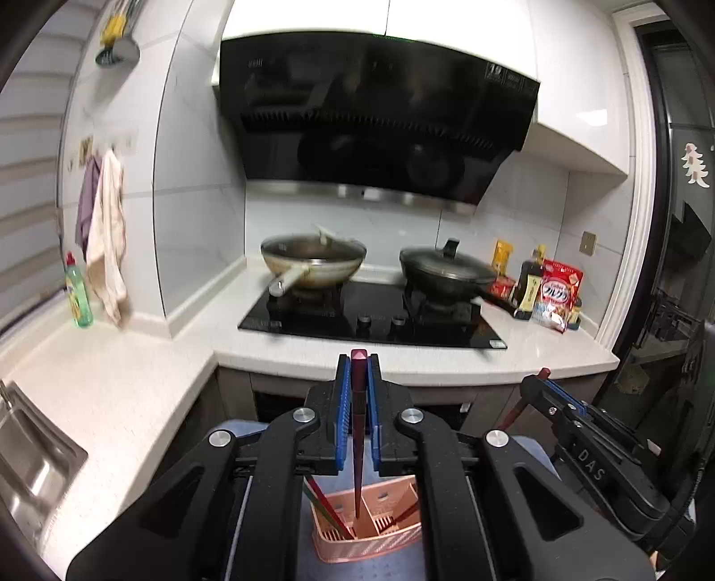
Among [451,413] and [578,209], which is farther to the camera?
[578,209]

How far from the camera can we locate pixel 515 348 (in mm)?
719

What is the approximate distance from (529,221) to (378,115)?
85.5cm

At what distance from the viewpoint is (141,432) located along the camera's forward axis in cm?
30.9

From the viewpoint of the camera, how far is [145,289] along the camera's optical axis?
20.47 inches

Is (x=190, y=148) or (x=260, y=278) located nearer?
(x=190, y=148)

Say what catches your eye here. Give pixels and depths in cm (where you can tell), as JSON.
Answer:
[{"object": "black hob", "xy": [371, 322], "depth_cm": 78.5}, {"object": "dark red chopstick", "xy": [358, 447]}, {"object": "sink", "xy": [31, 465]}, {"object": "snack bag", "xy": [557, 295], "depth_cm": 84.3}]

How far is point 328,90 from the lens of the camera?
1.886 ft

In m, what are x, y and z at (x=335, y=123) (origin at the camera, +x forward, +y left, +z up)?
(0.731, 0.069, 0.512)

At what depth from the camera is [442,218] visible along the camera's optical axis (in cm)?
105.2

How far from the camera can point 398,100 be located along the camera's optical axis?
59.0 cm

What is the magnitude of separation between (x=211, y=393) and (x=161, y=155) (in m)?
0.572

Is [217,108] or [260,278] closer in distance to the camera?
[217,108]

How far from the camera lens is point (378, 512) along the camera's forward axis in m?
0.288

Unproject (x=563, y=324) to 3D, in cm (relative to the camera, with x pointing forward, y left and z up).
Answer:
(82.6, -78.0, -13.2)

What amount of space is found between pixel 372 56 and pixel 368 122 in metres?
0.228

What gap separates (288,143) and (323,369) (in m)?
0.705

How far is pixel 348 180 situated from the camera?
918 mm
